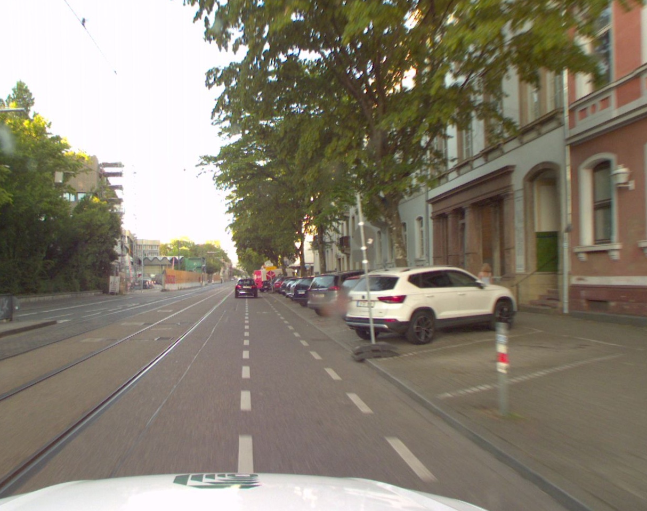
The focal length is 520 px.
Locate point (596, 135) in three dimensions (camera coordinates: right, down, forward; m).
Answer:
(6.47, -2.92, 14.92)

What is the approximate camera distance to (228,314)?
791 inches

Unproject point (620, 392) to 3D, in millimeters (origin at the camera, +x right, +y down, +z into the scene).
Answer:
(3171, 1534, 6619)

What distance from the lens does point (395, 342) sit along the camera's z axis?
1162 cm

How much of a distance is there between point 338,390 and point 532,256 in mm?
12619

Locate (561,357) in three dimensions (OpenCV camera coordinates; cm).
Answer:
(350, 159, 898)

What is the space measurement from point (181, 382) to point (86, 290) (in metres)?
42.8

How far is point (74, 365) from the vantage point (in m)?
7.92

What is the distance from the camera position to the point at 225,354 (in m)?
9.93

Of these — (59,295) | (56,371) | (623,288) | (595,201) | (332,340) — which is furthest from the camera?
(59,295)

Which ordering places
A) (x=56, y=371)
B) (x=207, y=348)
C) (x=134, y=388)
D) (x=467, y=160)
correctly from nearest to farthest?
1. (x=134, y=388)
2. (x=56, y=371)
3. (x=207, y=348)
4. (x=467, y=160)

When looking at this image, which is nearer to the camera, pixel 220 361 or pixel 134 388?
pixel 134 388

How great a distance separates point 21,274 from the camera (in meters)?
32.9

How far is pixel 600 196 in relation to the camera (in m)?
15.2

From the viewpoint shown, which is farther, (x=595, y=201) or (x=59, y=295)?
(x=59, y=295)

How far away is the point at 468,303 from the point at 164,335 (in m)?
7.15

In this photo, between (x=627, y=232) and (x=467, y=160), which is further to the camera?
(x=467, y=160)

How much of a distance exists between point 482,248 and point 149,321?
13.1m

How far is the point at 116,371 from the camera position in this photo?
7.55 meters

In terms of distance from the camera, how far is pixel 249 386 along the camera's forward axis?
6967mm

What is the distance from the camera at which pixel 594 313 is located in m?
14.8

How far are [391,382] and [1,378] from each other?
225 inches

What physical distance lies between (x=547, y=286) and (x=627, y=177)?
5050 millimetres
